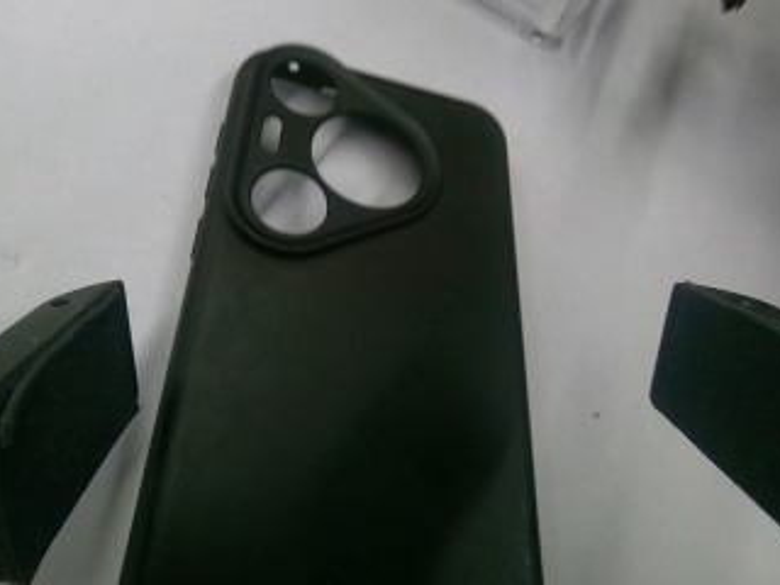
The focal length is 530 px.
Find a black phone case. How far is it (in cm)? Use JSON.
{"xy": [342, 466], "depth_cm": 9.9}
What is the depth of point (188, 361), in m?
0.100
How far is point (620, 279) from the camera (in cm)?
15.1
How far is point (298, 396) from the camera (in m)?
0.103
